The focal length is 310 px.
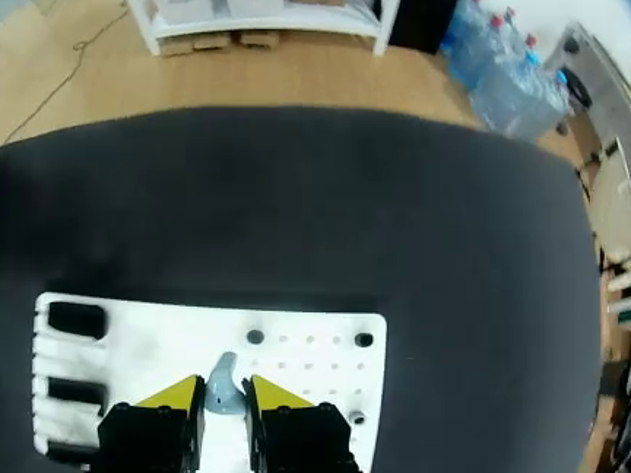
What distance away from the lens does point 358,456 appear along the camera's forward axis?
19.4 cm

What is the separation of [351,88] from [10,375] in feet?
4.75

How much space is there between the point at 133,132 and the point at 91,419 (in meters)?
0.27

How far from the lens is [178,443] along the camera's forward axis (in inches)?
2.15

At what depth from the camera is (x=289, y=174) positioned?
0.26 metres

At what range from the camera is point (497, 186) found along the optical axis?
0.966 ft

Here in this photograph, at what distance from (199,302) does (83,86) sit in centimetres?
166.7

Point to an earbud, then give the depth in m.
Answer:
(224,389), 0.091 m

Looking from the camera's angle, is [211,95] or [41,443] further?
[211,95]

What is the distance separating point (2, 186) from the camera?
21.6cm

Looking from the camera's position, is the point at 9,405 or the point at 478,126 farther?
the point at 478,126

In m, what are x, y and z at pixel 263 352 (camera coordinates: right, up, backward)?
(-0.035, -0.083, -0.208)

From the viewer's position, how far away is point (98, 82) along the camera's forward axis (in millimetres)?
1165

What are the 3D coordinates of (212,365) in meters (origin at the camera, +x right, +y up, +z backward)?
(-0.071, -0.093, -0.199)

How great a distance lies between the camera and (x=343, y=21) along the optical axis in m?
1.21

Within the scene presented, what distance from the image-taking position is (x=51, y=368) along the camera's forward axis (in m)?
0.17

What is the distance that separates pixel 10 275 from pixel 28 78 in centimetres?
208.1
